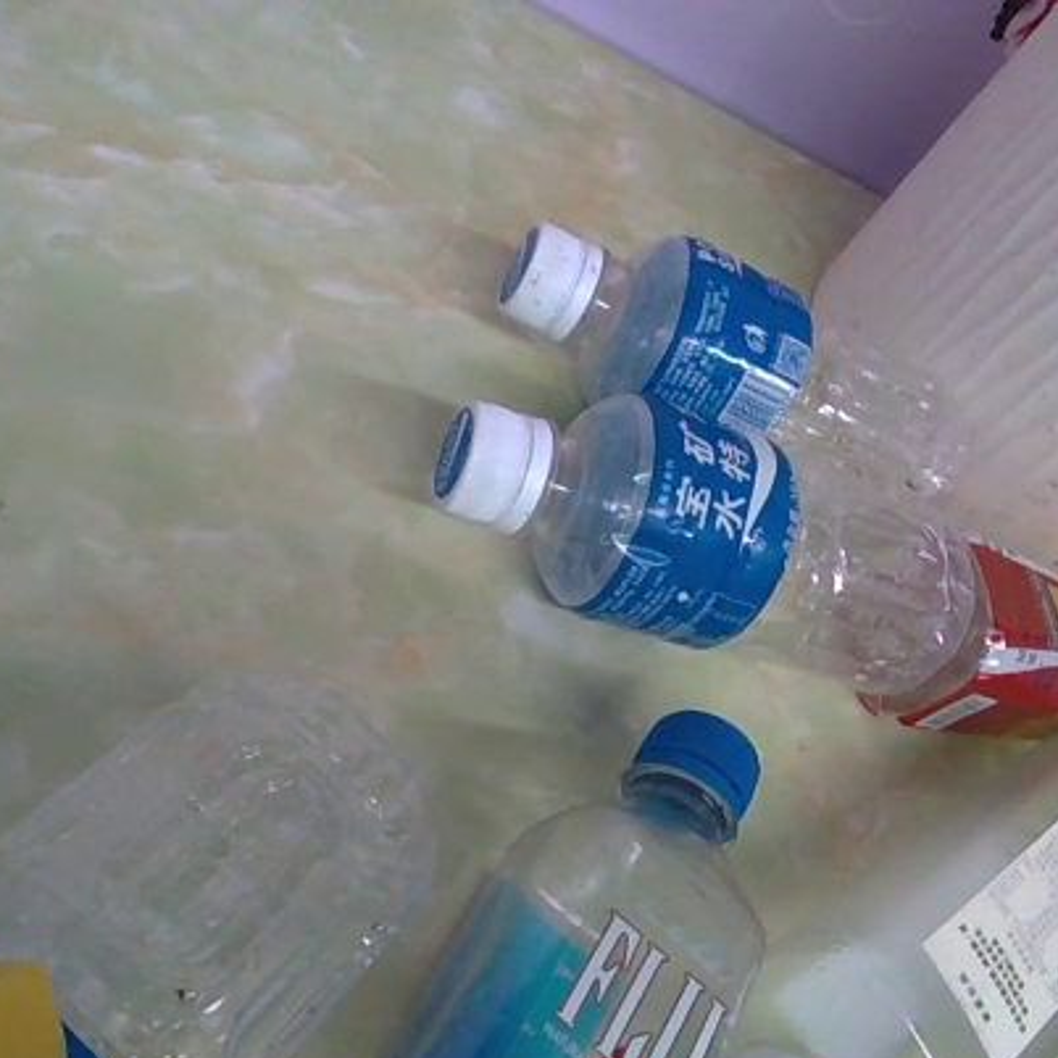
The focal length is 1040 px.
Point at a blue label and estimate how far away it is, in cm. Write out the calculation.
Location: (706, 554)
Edges: (665, 637), (734, 433)
Size in pixels = √((734 − 665)² + (637 − 433)²) = 215 px
True size ≈ 5.7 cm
Distance from the camera = focal length × true size ÷ size in pixels = 1040 × 5.7 ÷ 215 = 27.6 cm
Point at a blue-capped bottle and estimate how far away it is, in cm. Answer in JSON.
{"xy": [682, 327], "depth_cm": 30.0}
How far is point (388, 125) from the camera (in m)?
0.359
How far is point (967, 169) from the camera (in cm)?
36.5
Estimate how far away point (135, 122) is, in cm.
30.2
